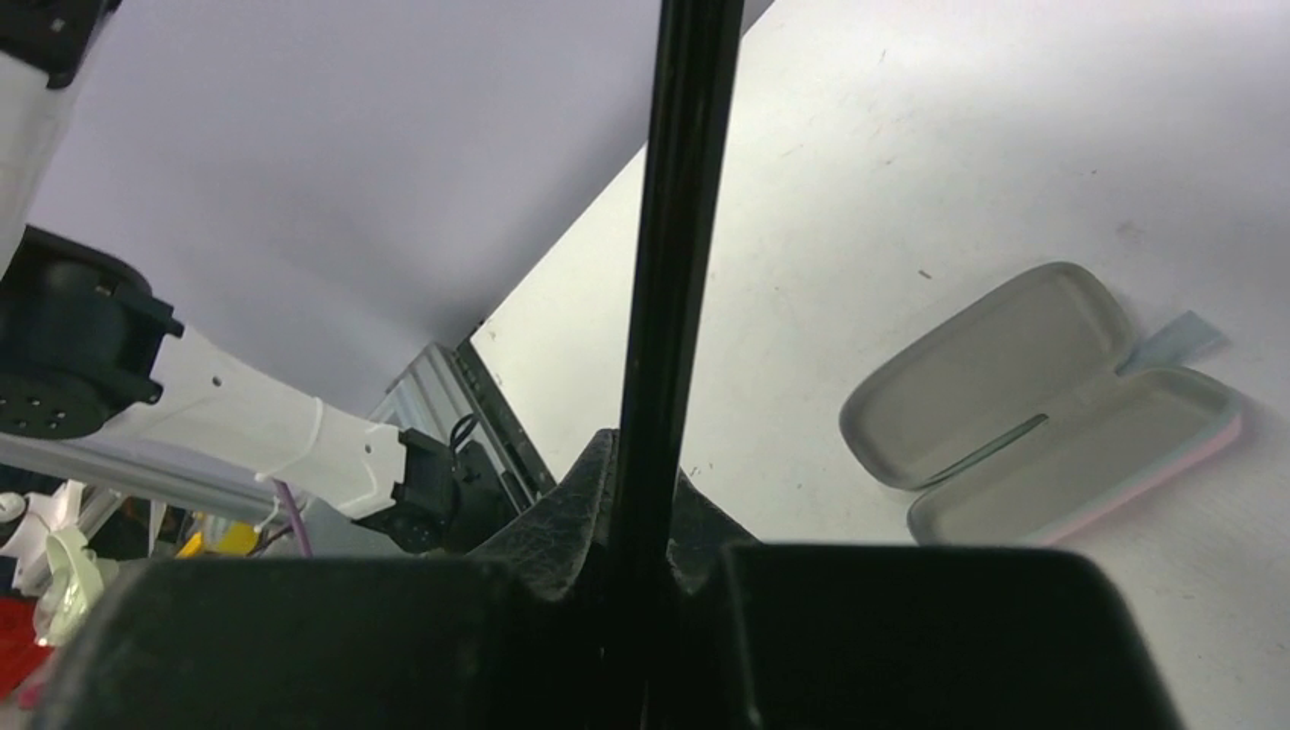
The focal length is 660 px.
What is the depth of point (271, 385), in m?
0.445
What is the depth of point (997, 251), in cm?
48.2
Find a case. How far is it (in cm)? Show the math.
Pixel: (1001, 422)
Endpoints: (973, 304), (1098, 513)
Span in the image = √((1098 − 973)² + (513 − 304)²) = 244 px
Actual span ≈ 14.3 cm
Distance = focal length × actual span / span in the image = 660 × 14.3 / 244 = 38.7 cm
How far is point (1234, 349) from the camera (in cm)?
37.8
